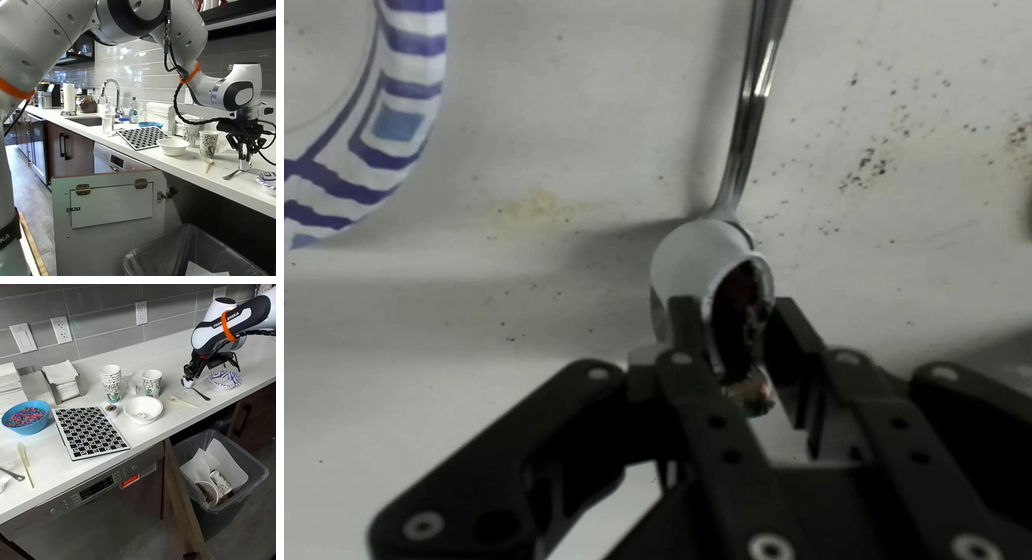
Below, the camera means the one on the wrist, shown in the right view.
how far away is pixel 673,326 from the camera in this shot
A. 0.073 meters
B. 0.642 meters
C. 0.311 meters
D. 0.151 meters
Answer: D. 0.151 meters
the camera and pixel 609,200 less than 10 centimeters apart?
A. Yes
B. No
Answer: B. No
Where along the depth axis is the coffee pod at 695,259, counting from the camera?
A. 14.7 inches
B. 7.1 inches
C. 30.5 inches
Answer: B. 7.1 inches
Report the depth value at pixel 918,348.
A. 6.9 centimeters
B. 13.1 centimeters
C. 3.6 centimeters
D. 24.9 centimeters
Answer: D. 24.9 centimeters
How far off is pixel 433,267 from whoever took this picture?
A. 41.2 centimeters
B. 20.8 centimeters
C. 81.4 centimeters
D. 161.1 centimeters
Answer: B. 20.8 centimeters
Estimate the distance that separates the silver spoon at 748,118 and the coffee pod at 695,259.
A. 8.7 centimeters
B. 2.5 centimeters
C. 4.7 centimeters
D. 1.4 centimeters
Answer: C. 4.7 centimeters
